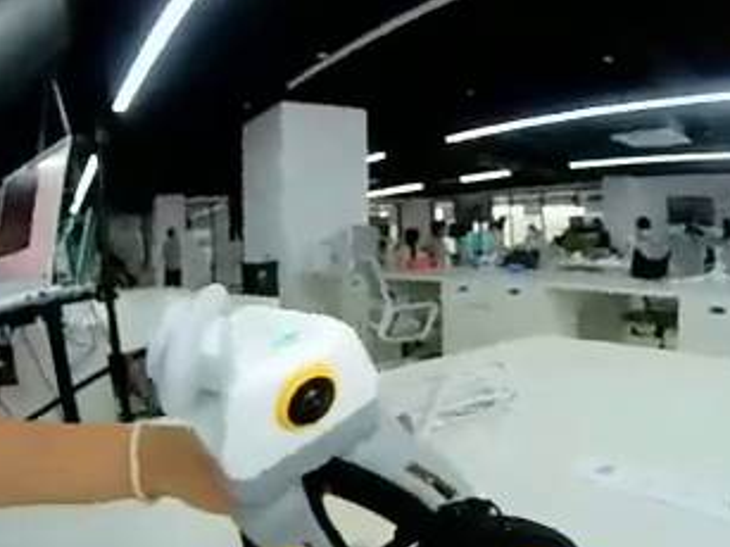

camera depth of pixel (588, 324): 2.8 m.
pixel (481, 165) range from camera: 5.2 m.
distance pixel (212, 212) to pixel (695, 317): 4.7 m.
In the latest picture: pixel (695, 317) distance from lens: 1.9 m.
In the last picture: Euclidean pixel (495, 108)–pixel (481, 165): 0.7 m.
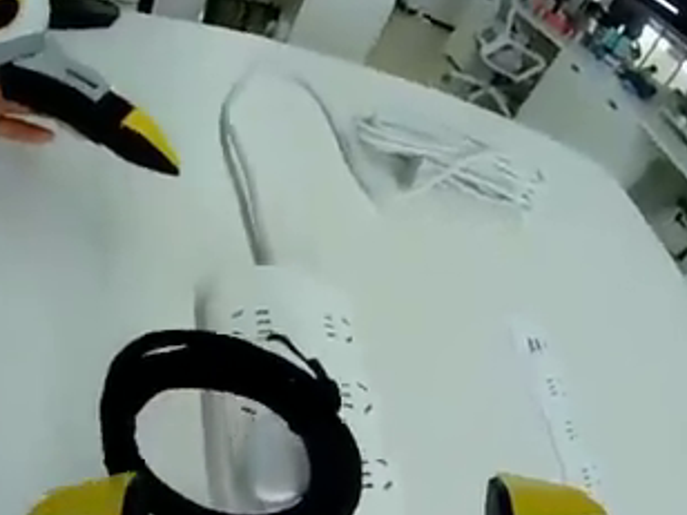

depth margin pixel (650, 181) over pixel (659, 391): 1.9 m.
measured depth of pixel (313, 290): 0.3 m.
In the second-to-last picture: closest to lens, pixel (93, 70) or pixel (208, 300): Pixel (208, 300).
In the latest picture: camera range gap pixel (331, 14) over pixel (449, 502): 1.7 m.
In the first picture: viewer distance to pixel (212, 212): 5.3 m.
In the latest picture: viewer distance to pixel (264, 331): 0.3 m.
